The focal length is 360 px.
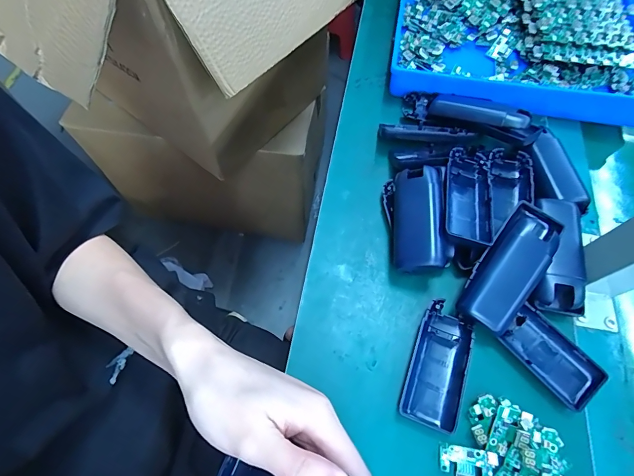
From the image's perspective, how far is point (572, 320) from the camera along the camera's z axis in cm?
32.8

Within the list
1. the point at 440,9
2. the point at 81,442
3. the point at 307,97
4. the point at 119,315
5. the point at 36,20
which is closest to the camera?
the point at 119,315

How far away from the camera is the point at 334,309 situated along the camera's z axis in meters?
0.335

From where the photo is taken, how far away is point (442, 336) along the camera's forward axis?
0.320 meters

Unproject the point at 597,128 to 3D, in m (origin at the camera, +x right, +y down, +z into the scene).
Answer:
(0.355, -0.139, 0.457)

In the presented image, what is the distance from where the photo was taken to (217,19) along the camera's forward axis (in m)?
0.456

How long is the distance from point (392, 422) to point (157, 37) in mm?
524

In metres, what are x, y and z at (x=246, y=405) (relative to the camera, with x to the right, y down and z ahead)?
(-0.038, 0.090, 0.194)

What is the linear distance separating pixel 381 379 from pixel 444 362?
0.057 metres

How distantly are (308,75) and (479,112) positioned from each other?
22.65 inches

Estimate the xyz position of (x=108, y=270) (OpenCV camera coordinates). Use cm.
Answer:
(-17.0, 2.6, 29.6)

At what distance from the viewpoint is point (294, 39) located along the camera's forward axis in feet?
1.765

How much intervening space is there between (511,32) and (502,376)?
0.441 meters

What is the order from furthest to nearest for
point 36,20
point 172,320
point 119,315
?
point 36,20, point 119,315, point 172,320

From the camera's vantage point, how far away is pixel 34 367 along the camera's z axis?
0.294m

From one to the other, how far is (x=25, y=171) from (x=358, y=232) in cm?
28.0

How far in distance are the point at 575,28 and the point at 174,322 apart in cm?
55.6

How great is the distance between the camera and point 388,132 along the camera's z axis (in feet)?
1.315

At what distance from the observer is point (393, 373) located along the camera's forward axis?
0.310 meters

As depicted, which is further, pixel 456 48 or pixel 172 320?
pixel 456 48

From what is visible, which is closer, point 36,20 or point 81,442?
point 81,442

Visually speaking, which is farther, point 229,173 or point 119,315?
point 229,173

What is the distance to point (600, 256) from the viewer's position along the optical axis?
319 millimetres
